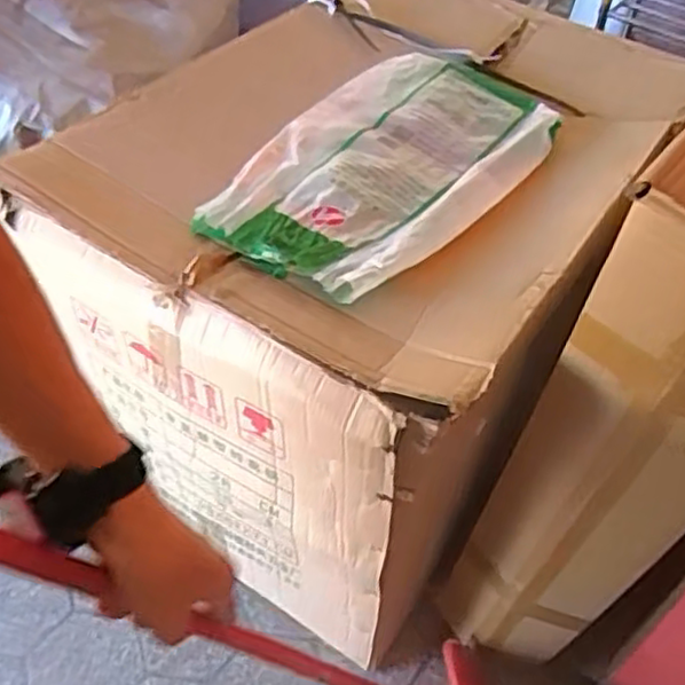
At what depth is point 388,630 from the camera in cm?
133.2

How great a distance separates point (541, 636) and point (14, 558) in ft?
3.04

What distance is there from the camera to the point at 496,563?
42.78 inches

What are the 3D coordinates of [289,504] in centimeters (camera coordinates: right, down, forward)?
(-6.9, 21.2, 101.2)

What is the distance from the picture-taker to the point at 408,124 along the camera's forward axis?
3.696 feet

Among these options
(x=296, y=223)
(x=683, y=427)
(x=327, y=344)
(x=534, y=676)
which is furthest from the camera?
(x=534, y=676)

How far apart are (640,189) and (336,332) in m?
0.35

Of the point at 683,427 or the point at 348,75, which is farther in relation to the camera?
the point at 348,75

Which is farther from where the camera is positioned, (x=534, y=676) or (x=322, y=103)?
(x=534, y=676)

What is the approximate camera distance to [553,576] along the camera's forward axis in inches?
40.06

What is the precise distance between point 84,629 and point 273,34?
3.357 ft

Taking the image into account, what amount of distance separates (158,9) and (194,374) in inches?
64.28

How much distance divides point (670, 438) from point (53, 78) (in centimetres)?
171.9

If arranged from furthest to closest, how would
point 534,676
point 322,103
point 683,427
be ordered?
point 534,676 > point 322,103 > point 683,427

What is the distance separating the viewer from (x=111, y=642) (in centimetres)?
130.0

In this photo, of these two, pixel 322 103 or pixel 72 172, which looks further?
pixel 322 103

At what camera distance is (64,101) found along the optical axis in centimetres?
190.8

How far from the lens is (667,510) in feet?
2.74

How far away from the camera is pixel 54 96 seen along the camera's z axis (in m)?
1.89

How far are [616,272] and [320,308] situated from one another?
333 millimetres

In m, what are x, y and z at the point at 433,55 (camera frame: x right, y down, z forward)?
(0.151, -0.473, 1.265)

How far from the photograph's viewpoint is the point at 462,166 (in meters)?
1.10

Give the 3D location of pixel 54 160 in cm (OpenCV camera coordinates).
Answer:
(-36.9, -23.3, 100.9)
